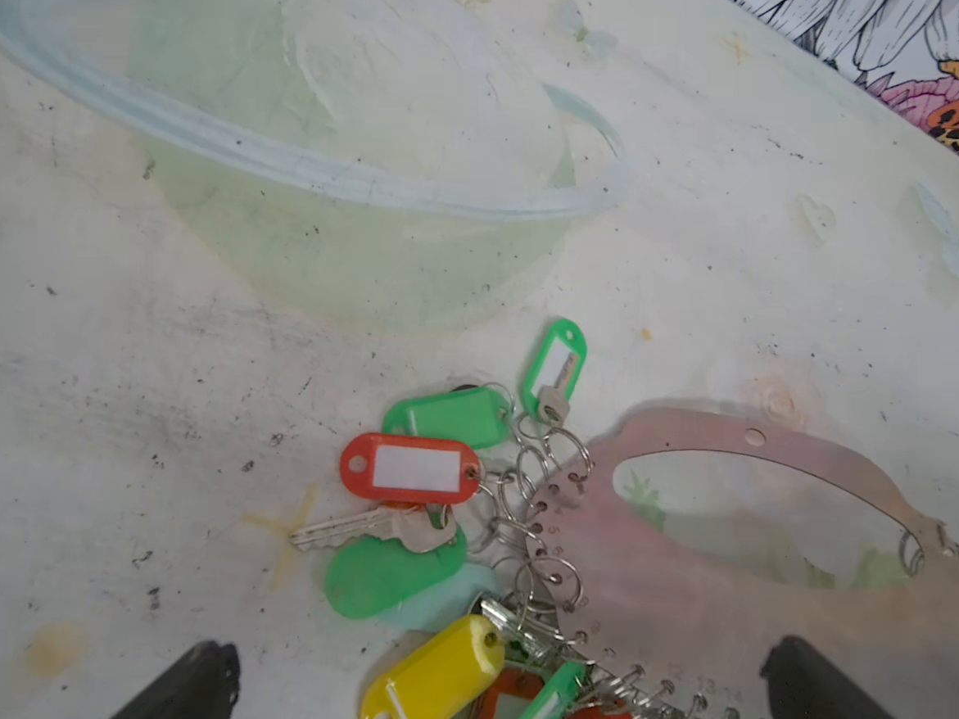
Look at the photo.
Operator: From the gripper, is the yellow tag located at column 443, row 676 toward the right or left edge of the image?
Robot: left
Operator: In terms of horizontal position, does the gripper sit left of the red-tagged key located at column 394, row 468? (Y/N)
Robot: N
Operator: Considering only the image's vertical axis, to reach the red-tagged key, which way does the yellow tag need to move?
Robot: up
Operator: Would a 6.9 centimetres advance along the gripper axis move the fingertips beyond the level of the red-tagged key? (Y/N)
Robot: N
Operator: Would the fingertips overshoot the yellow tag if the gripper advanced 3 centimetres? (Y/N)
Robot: N
